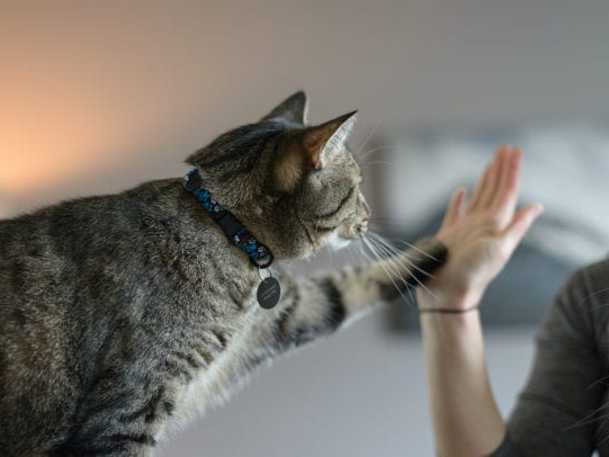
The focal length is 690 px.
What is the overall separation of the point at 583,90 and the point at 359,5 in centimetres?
70

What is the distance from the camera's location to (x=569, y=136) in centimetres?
199

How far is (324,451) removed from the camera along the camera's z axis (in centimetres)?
178

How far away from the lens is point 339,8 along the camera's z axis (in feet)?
6.50

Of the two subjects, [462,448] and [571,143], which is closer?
[462,448]

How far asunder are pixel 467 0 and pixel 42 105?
126 centimetres

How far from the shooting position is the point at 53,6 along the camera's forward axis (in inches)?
75.3

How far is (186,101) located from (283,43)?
1.06ft

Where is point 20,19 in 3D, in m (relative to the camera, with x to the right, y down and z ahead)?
(-0.79, -0.58, 1.90)

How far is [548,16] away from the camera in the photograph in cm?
208

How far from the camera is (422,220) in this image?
190 cm

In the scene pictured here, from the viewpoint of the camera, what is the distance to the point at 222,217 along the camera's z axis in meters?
0.74

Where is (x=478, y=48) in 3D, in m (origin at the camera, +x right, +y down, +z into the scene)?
(0.51, -0.53, 2.04)

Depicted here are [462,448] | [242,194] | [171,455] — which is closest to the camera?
[242,194]

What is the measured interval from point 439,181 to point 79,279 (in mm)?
1397

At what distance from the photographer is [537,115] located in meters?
2.02

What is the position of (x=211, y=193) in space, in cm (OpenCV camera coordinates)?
(-10, -4, 75)

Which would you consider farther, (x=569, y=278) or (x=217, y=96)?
(x=217, y=96)

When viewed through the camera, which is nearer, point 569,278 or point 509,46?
point 569,278

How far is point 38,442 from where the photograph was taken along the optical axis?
2.05 ft

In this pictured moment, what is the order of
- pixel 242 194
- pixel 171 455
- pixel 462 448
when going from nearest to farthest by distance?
1. pixel 242 194
2. pixel 462 448
3. pixel 171 455

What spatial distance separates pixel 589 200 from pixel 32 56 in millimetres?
1593

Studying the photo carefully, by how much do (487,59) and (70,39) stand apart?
1.19 m
